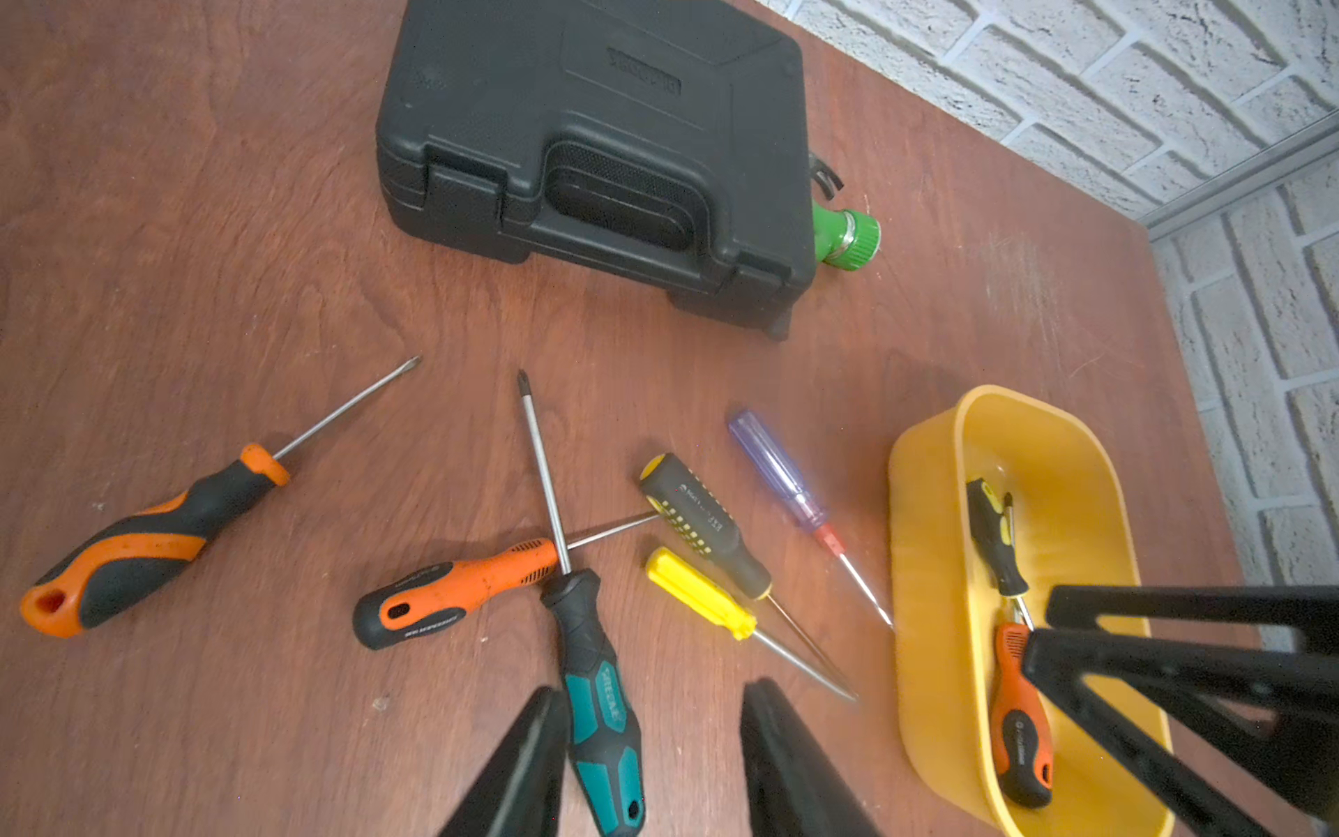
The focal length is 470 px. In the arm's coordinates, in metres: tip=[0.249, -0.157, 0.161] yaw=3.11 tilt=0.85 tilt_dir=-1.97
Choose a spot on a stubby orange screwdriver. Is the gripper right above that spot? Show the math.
Stubby orange screwdriver: at (145, 543)
Spot straight below the gripper: (539, 636)
Offset right in the image ≈ -0.146 m
Offset up in the image ≈ 0.035 m
Image right, in the arm's axes = (cos(yaw), sin(yaw)) = (cos(3.11), sin(3.11)) = (-1.000, 0.032)
Image up, in the arm's axes = (-sin(yaw), cos(yaw)) = (-0.032, -1.000)
Move = offset right · image right + offset up · image up = -0.146 · (-1.000, 0.032) + 0.035 · (-0.032, -1.000) = (0.145, -0.040) m
Target = tip + move = (0.249, -0.157) + (0.145, -0.040) = (0.394, -0.197) m
Length of the move = √(0.145² + (-0.040)²) = 0.150 m
Lined up (within 0.02 m)? 0.150 ≥ 0.02, so no
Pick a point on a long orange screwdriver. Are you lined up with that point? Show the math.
Long orange screwdriver: at (450, 594)
Spot straight below the gripper: (539, 636)
Offset right in the image ≈ -0.043 m
Offset up in the image ≈ 0.019 m
Image right, in the arm's axes = (cos(yaw), sin(yaw)) = (cos(3.11), sin(3.11)) = (-1.000, 0.032)
Image up, in the arm's axes = (-sin(yaw), cos(yaw)) = (-0.032, -1.000)
Move = offset right · image right + offset up · image up = -0.043 · (-1.000, 0.032) + 0.019 · (-0.032, -1.000) = (0.042, -0.020) m
Target = tip + move = (0.249, -0.157) + (0.042, -0.020) = (0.291, -0.177) m
Length of the move = √(0.042² + (-0.020)²) = 0.047 m
Lined up (within 0.02 m)? 0.047 ≥ 0.02, so no
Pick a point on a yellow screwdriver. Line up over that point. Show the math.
Yellow screwdriver: at (699, 594)
Spot straight below the gripper: (539, 636)
Offset right in the image ≈ 0.079 m
Offset up in the image ≈ 0.019 m
Image right, in the arm's axes = (cos(yaw), sin(yaw)) = (cos(3.11), sin(3.11)) = (-1.000, 0.032)
Image up, in the arm's axes = (-sin(yaw), cos(yaw)) = (-0.032, -1.000)
Move = offset right · image right + offset up · image up = 0.079 · (-1.000, 0.032) + 0.019 · (-0.032, -1.000) = (-0.080, -0.016) m
Target = tip + move = (0.249, -0.157) + (-0.080, -0.016) = (0.169, -0.173) m
Length of the move = √((-0.080)² + (-0.016)²) = 0.082 m
Lined up before moving (within 0.02 m)? 0.082 ≥ 0.02, so no
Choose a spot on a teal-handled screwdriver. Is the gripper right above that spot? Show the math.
Teal-handled screwdriver: at (602, 725)
Spot straight below the gripper: (539, 636)
Offset right in the image ≈ 0.024 m
Offset up in the image ≈ -0.031 m
Image right, in the arm's axes = (cos(yaw), sin(yaw)) = (cos(3.11), sin(3.11)) = (-1.000, 0.032)
Image up, in the arm's axes = (-sin(yaw), cos(yaw)) = (-0.032, -1.000)
Move = offset right · image right + offset up · image up = 0.024 · (-1.000, 0.032) + (-0.031) · (-0.032, -1.000) = (-0.023, 0.032) m
Target = tip + move = (0.249, -0.157) + (-0.023, 0.032) = (0.226, -0.125) m
Length of the move = √((-0.023)² + 0.032²) = 0.039 m
Lined up (within 0.02 m)? 0.039 ≥ 0.02, so no
